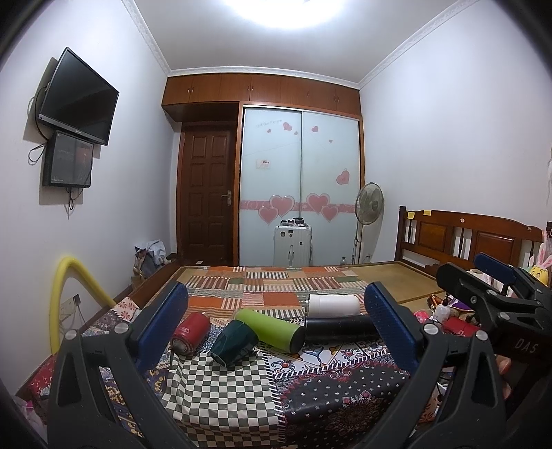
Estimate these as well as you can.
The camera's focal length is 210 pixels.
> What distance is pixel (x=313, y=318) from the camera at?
42.7 cm.
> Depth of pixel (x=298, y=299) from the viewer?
105.4 cm.
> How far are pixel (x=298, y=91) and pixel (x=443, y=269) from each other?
272.0 cm.
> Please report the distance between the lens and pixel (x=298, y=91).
226.1 cm.
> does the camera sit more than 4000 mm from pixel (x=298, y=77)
No.
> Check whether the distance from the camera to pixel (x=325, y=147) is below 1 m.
No.
